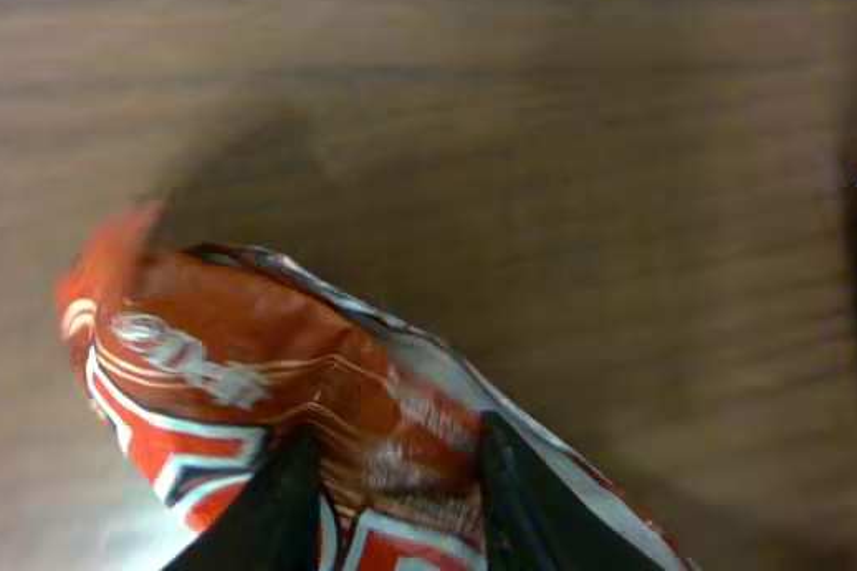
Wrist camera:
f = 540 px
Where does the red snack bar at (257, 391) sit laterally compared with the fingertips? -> left 1.9 centimetres
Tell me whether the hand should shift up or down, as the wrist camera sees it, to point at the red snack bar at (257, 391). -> up
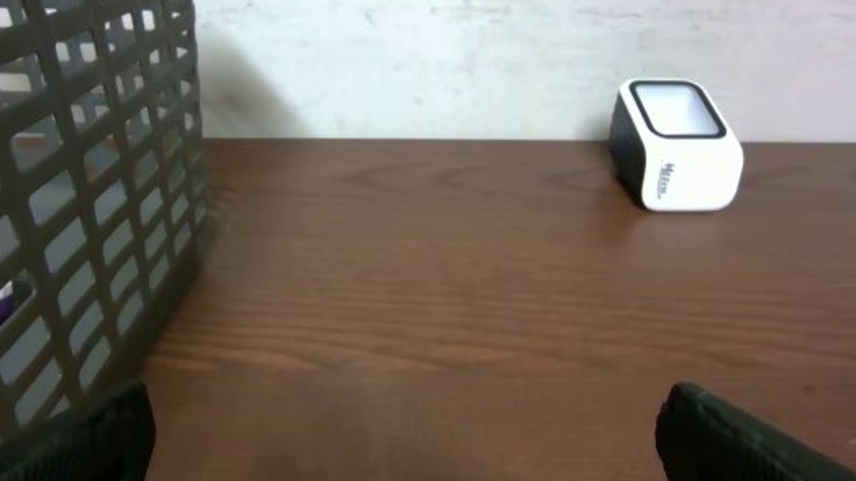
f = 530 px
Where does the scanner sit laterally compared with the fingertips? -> right 23.9 centimetres
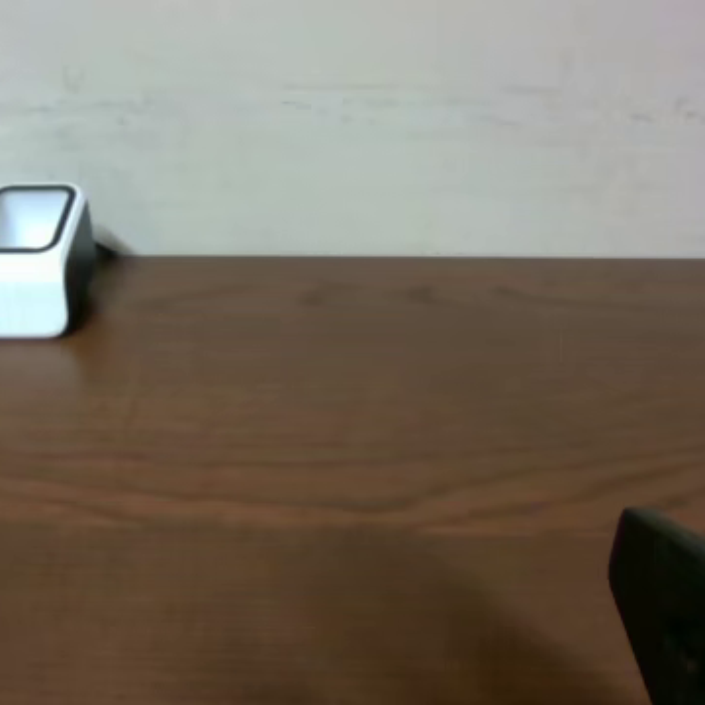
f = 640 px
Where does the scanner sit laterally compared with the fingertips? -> left 18.5 centimetres
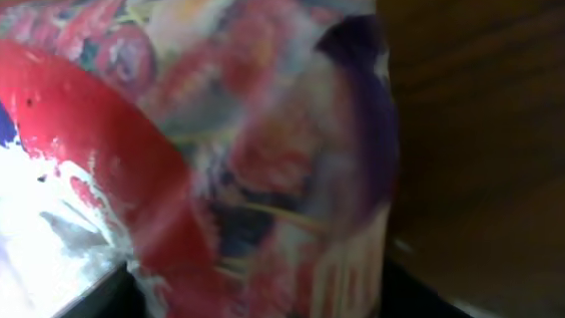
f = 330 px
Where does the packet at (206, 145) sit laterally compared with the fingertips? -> left 0.6 centimetres
